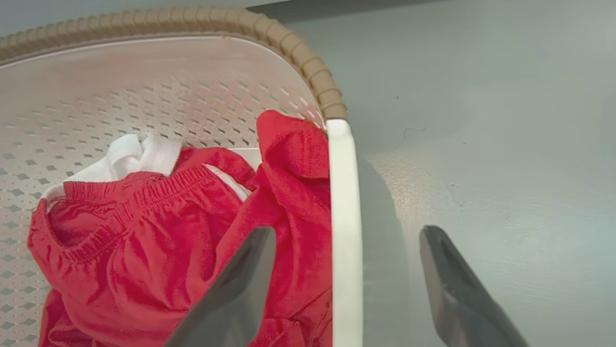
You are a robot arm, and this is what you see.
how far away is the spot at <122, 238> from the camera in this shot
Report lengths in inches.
approx. 10.7 inches

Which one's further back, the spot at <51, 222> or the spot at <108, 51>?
the spot at <51, 222>

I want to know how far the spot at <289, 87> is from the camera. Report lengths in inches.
approx. 7.9 inches

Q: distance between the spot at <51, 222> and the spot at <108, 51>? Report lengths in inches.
approx. 5.8 inches

